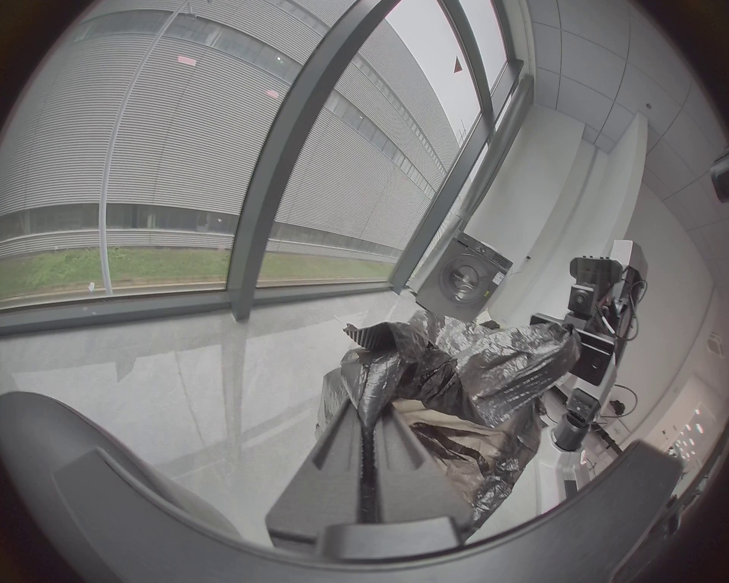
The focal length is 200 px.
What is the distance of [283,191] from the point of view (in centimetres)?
58.7

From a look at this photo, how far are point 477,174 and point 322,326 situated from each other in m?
2.04

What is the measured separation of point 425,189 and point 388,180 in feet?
1.65

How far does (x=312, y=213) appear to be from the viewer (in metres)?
0.85

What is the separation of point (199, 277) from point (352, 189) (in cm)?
81.8

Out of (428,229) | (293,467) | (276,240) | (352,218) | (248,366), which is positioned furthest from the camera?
(428,229)

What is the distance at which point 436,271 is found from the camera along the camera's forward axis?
5.977 ft

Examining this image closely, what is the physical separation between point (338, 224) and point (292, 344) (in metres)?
0.65

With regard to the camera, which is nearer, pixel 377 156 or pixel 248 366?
pixel 248 366

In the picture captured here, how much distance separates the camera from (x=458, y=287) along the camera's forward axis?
1.70 m

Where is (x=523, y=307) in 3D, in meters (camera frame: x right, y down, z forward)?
(1.780, 0.166, 1.852)

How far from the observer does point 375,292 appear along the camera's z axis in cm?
169.3

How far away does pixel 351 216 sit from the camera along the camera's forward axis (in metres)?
1.05

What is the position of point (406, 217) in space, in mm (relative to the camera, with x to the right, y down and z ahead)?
(326, -589, 1476)

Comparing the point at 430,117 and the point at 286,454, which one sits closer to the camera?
the point at 286,454

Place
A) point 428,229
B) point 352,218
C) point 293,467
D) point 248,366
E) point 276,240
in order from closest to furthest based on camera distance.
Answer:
1. point 293,467
2. point 248,366
3. point 276,240
4. point 352,218
5. point 428,229

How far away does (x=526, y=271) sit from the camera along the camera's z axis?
1.85m

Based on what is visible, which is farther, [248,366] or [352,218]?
[352,218]

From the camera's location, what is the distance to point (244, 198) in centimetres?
61.6

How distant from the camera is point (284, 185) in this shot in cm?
57.6

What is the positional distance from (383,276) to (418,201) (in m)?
0.72

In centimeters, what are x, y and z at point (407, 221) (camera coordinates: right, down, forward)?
(34.0, -57.5, 151.4)

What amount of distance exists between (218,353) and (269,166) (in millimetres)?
658
